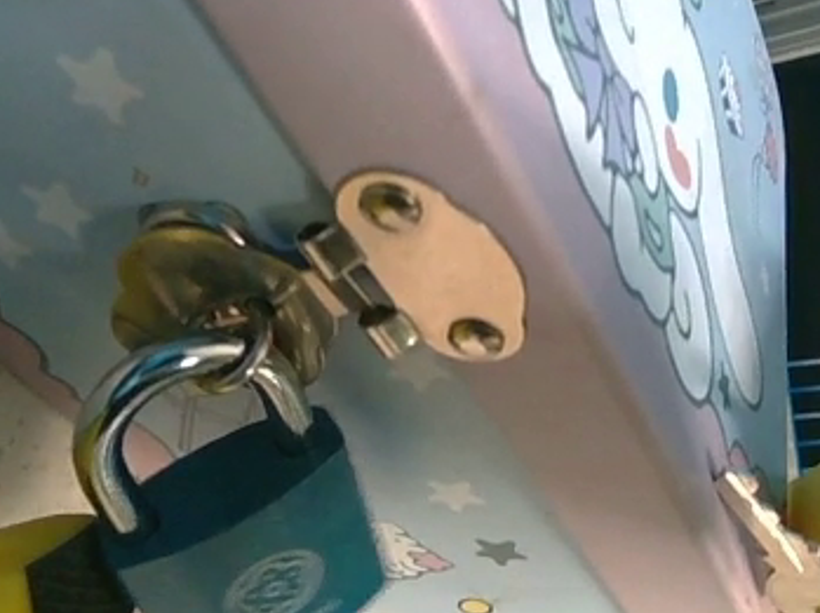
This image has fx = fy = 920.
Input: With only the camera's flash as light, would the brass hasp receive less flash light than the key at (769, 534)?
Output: No.
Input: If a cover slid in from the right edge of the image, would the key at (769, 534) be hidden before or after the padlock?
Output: Before.
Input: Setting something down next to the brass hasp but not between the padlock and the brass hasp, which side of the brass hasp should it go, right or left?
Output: Right.
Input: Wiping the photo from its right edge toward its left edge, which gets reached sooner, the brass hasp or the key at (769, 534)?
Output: The key.
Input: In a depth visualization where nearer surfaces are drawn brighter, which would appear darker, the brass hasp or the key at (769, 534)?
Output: The key.
